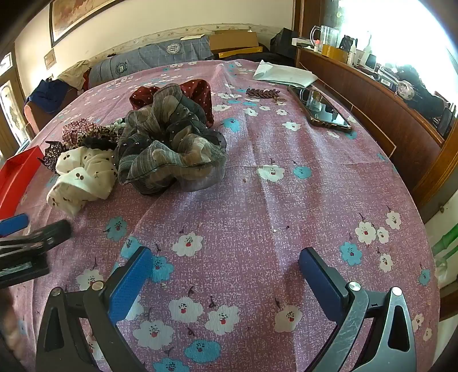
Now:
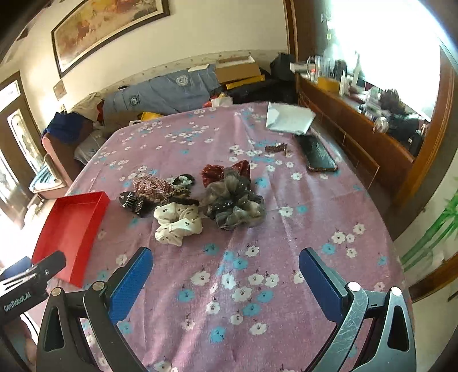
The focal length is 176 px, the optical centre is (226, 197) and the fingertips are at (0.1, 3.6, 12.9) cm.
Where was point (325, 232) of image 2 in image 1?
[342, 220]
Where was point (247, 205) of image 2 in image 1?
[185, 143]
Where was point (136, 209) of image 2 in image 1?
[51, 163]
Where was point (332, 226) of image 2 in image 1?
[354, 210]
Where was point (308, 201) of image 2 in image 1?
[312, 161]
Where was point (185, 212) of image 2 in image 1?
[91, 160]
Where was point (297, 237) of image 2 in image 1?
[291, 224]
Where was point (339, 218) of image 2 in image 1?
[363, 197]
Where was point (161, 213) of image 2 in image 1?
[60, 162]
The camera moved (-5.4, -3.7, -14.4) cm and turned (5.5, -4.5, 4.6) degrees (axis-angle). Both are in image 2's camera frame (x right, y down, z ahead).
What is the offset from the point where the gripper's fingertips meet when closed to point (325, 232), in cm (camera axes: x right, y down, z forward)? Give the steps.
Same point in image 1: (342, 220)
Lens distortion: significant, but it mostly cancels in the depth
Without the rotation = (342, 220) rotated by (-5.5, 4.5, -4.6) degrees = (367, 229)
Parallax in x = 367 − 325 = 42 px
Pixels from centre = 367 − 226 = 141 px
Depth = (focal length × move right − pixels from centre × move ahead) ÷ parallax = (176 × (-5.4) − 141 × (-14.4)) ÷ 42 = (-950.4 − (-2030.4)) ÷ 42 = 1080 ÷ 42 = 25.7 cm
Right of the camera ≈ 16.5 cm
Down from the camera ≈ 6.0 cm
From the fingertips = (right, down, depth) − fingertips = (16.5, 6.0, 25.7) − (0.1, 3.6, 12.9) = (16.4, 2.4, 12.8) cm
Between the fingers? no
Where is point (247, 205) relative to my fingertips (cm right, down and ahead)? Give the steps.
Same point in image 1: (185, 143)
Lens distortion: small
Without the rotation = (185, 143) rotated by (-5.5, 4.5, -4.6) degrees = (197, 164)
Parallax in x = 197 − 247 = -50 px
Pixels from centre = 197 − 226 = -29 px
Depth = (focal length × move right − pixels from centre × move ahead) ÷ parallax = (176 × (-5.4) − (-29) × (-14.4)) ÷ (-50) = (-950.4 − 417.6) ÷ (-50) = -1368 ÷ (-50) = 27.4 cm
Right of the camera = (x − centre x) × depth ÷ focal length = (247 − 226) × 27.4 ÷ 176 = 3.3 cm
Down from the camera = (y − centre y) × depth ÷ focal length = (205 − 197) × 27.4 ÷ 176 = 1.2 cm
From the fingertips = (right, down, depth) − fingertips = (3.3, 1.2, 27.4) − (0.1, 3.6, 12.9) = (3.2, -2.4, 14.5) cm
Between the fingers? no
